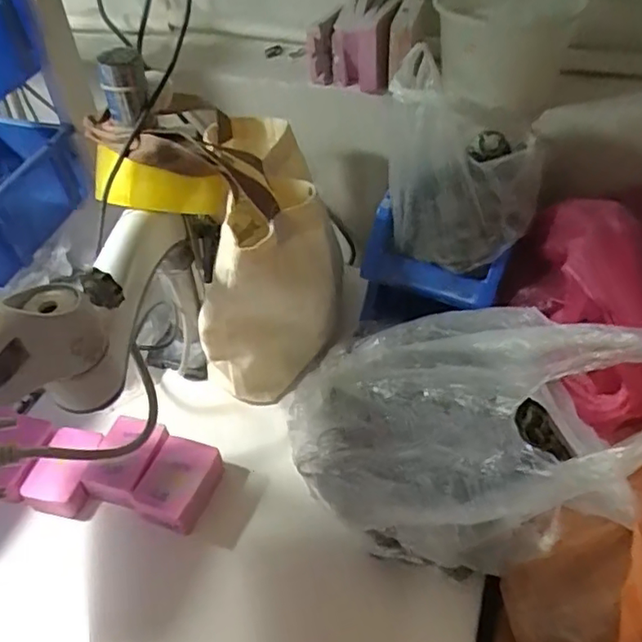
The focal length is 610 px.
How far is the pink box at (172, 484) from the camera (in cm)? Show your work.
Edges: (202, 443), (155, 523)
True span ≈ 7.9 cm
Apparent span = √((202 − 155)² + (523 − 443)²) = 93 px
Distance from the camera = focal length × true span ÷ apparent span = 610 × 7.9 ÷ 93 = 51.8 cm
